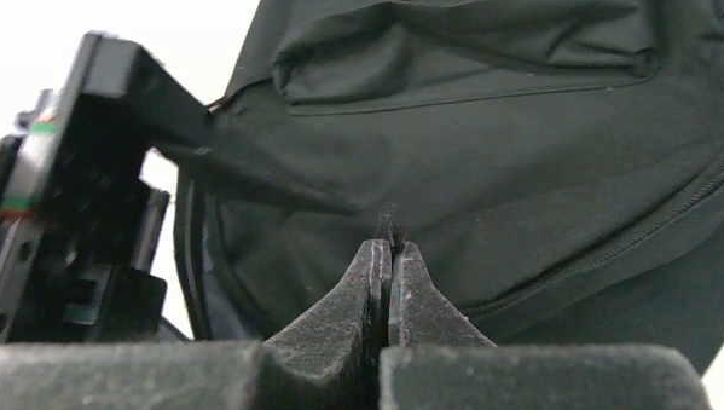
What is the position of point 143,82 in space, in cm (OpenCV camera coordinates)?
(-6.9, -3.9, 17.3)

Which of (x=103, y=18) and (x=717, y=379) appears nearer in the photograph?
(x=717, y=379)

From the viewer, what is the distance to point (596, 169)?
0.822 ft

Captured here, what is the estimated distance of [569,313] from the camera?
24.8 centimetres

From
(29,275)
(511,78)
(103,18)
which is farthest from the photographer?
(103,18)

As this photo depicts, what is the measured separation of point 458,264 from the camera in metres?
0.269

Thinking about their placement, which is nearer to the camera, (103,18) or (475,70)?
(475,70)

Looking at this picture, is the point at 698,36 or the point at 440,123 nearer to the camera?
the point at 698,36

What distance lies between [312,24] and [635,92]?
0.631 ft

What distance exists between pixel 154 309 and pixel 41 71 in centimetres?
59.7

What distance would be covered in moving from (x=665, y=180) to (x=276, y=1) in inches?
11.02

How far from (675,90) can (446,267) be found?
0.474ft

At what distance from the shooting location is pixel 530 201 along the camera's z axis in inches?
10.37

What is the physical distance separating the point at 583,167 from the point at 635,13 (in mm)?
82

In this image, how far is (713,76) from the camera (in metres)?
0.231

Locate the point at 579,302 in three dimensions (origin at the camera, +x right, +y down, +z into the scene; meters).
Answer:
(0.105, 0.047, 0.246)

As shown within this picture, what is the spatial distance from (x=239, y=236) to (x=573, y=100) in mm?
202

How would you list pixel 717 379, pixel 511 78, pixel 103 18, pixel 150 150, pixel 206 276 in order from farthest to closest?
pixel 103 18 → pixel 206 276 → pixel 511 78 → pixel 717 379 → pixel 150 150

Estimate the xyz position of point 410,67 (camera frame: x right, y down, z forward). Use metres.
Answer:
(0.030, -0.083, 0.312)

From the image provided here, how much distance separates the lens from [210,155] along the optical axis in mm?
200

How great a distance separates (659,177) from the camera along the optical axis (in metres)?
0.233

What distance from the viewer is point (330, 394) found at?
47 mm

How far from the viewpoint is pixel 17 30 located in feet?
2.172
